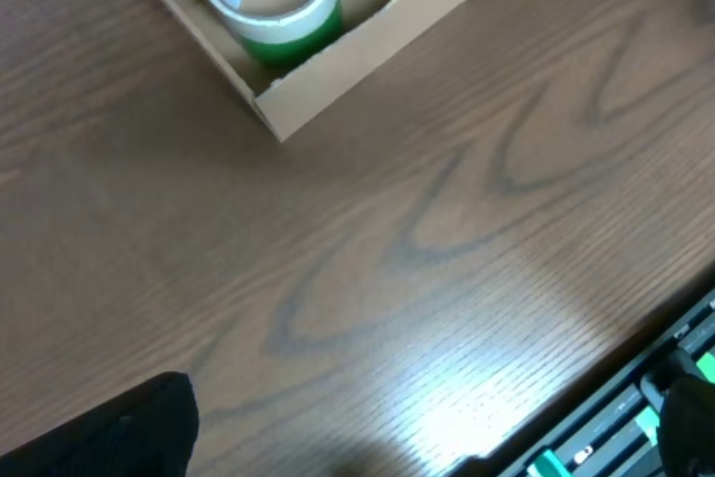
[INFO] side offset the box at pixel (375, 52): 36 mm left
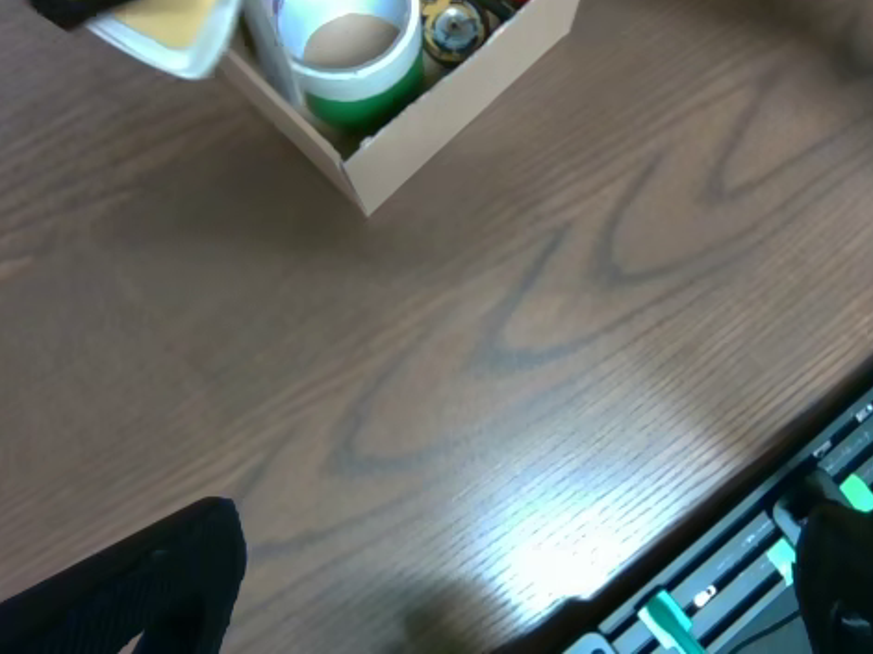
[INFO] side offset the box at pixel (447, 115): 41 mm left
